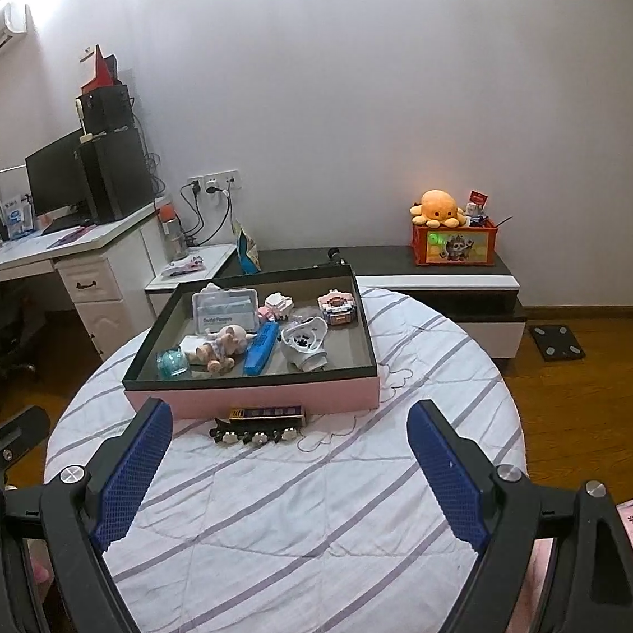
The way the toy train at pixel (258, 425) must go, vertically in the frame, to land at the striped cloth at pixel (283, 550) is down.
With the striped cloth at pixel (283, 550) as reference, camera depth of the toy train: farther.
